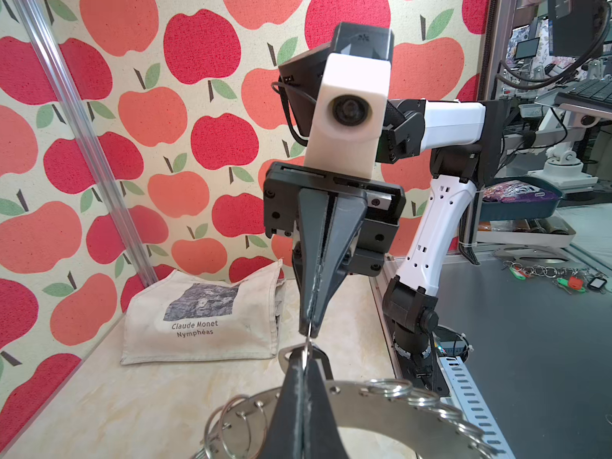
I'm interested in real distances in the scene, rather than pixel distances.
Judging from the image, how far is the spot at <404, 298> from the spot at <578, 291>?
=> The spot at <404, 298> and the spot at <578, 291> are 47 cm apart.
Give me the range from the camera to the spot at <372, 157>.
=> The distance from the camera to the spot at <372, 157> is 17 cm.
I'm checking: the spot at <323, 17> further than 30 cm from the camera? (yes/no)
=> Yes.
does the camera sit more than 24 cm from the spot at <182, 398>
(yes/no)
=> Yes.
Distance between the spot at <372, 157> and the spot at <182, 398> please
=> Going straight from the spot at <372, 157> to the spot at <182, 398> covers 56 cm.
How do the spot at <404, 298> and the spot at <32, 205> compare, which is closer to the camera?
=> Of the two, the spot at <404, 298> and the spot at <32, 205>, the one nearest the camera is the spot at <404, 298>.
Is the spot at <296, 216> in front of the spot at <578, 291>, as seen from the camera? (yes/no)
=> Yes.
